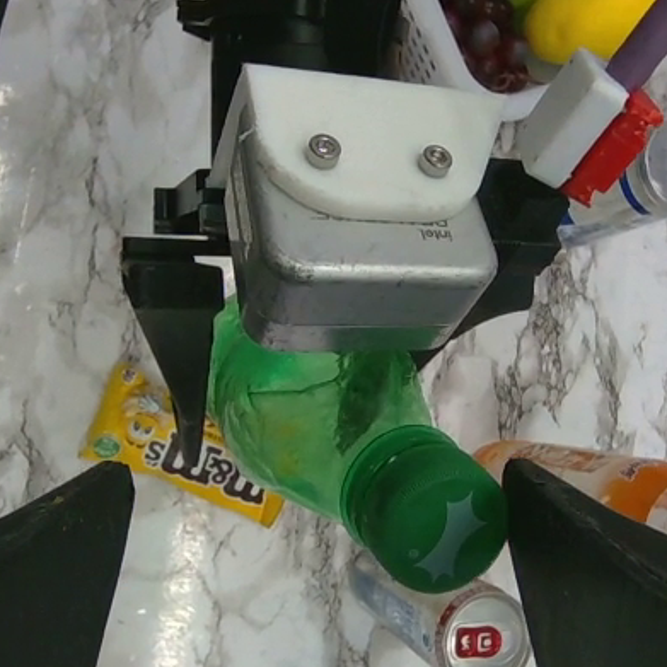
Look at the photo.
**To touch the dark green cap @ (434, 522), would the camera have to travel farther than the drink can @ (481, 638) is from it?**
no

**Swinging the camera to the right, is the drink can @ (481, 638) lost from view earlier or later than the middle of the current shot?**
later

**Which side should I shove the dark green cap @ (434, 522) from, right or left, so it slides out of the frame across the more distant side edge?**
right

**Suppose the dark green cap @ (434, 522) gets bumped rightward in the photo. Does that move it toward the centre?**
no

